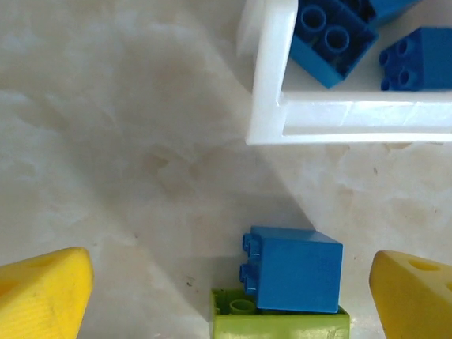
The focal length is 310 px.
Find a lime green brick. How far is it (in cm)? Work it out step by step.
Pixel: (281, 325)
Endpoints: (213, 313), (348, 313)
Size in pixels = 348 - 213 = 135 px
Physical size ≈ 6.3 cm
Depth = focal length · physical size / size in pixels = 310 · 6.3 / 135 = 14.5 cm
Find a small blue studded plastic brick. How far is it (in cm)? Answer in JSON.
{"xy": [297, 268], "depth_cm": 14.2}
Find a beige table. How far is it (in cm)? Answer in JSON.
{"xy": [99, 118], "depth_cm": 16.7}
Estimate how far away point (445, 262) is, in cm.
18.3
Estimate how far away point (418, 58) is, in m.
0.15
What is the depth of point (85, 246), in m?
0.16
